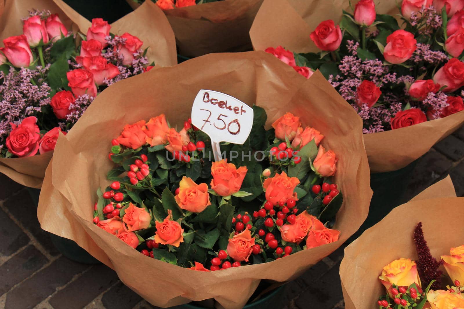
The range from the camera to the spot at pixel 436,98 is 97.0 centimetres.
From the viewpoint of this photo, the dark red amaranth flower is 84.0 centimetres away.
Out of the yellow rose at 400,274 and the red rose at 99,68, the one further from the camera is the red rose.
